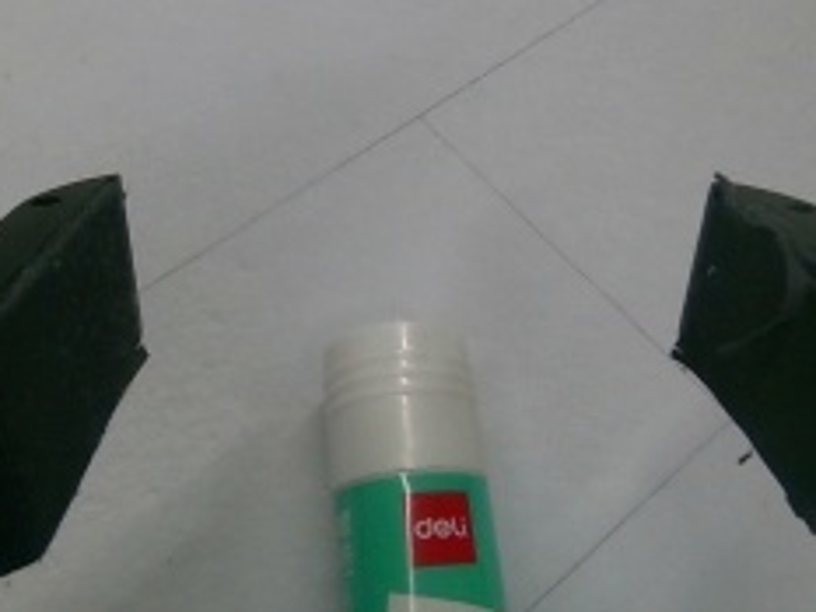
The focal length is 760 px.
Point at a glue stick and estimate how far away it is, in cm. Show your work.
Location: (418, 554)
Opposite edges: (342, 530), (488, 516)
Size in the image = √((488 - 342)² + (530 - 516)²) = 147 px
True size ≈ 2.2 cm
Depth = focal length · true size / size in the image = 760 · 2.2 / 147 = 11.4 cm
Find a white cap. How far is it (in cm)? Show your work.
Location: (400, 389)
Opposite edges: (388, 323), (406, 469)
Size in the image = √((406 - 388)² + (469 - 323)²) = 147 px
True size ≈ 2.3 cm
Depth = focal length · true size / size in the image = 760 · 2.3 / 147 = 11.9 cm
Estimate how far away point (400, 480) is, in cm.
11.2
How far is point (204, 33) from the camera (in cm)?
18.5
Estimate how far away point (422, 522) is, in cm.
10.9
